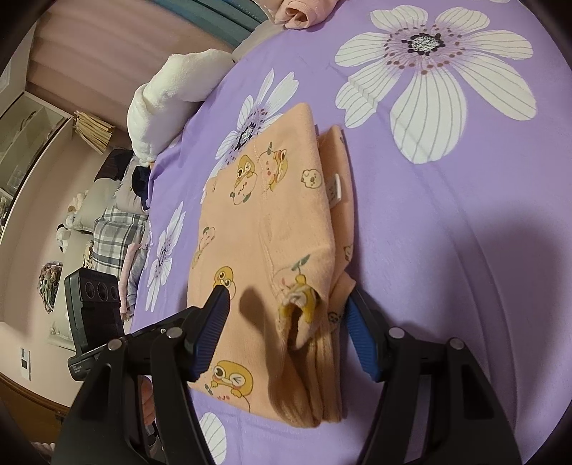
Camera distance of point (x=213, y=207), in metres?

I'd estimate 0.235 metres.

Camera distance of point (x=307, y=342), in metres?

I'd estimate 0.100 metres.

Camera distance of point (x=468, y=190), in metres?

I'd estimate 0.078 metres.

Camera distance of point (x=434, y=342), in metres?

I'd estimate 0.066 metres.

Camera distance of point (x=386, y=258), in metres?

I'd estimate 0.102 metres.

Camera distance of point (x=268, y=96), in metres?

I'd estimate 0.308 metres.

